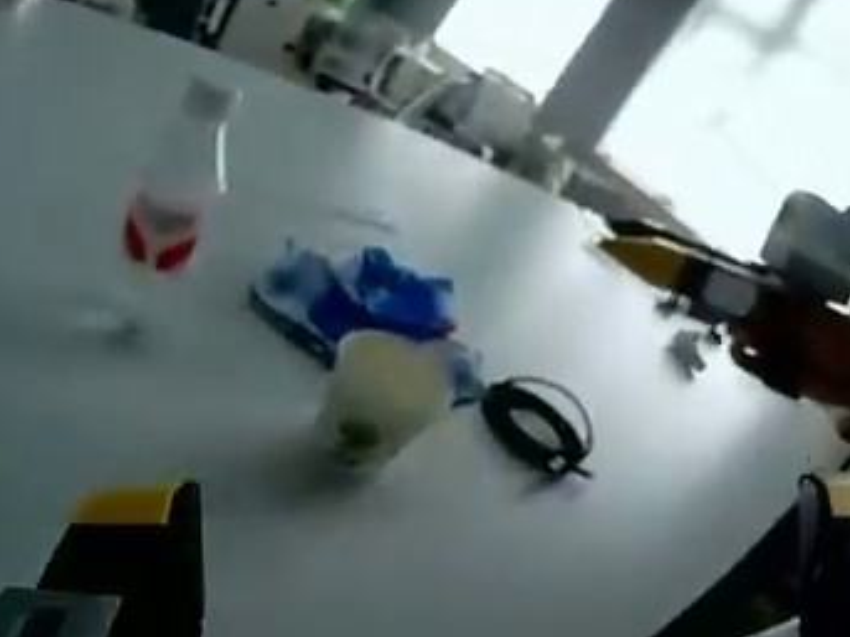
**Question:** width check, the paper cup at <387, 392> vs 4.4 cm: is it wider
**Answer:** yes

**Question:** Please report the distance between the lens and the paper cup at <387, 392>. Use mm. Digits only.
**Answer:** 290

